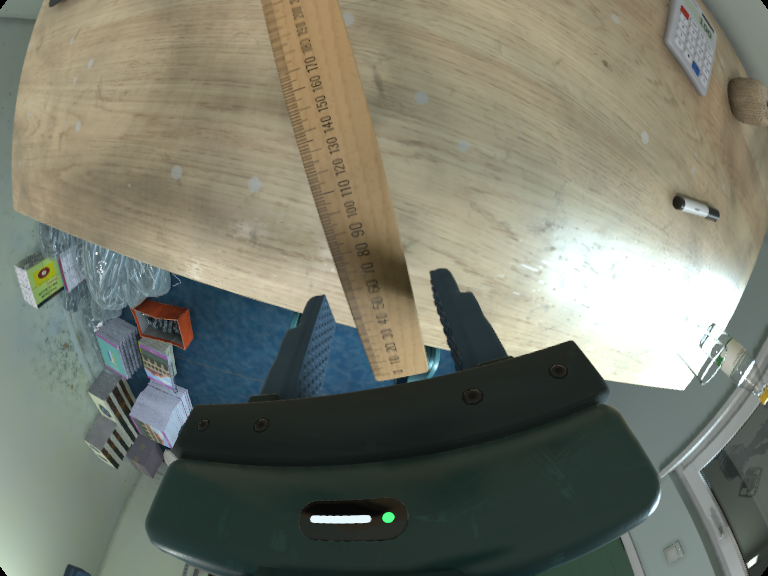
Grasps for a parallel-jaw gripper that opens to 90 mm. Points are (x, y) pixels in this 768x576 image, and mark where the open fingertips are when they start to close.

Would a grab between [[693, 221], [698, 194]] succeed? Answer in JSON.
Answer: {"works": true}

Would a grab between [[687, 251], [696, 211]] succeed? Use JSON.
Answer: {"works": false, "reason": "finger_hits_object"}

